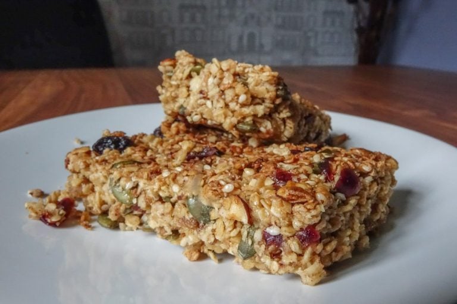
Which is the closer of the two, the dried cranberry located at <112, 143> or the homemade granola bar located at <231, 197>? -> homemade granola bar
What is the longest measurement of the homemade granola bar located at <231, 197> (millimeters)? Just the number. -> 103
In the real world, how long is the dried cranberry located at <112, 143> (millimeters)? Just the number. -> 14
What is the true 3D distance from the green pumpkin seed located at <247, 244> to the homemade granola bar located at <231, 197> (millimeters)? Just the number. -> 13
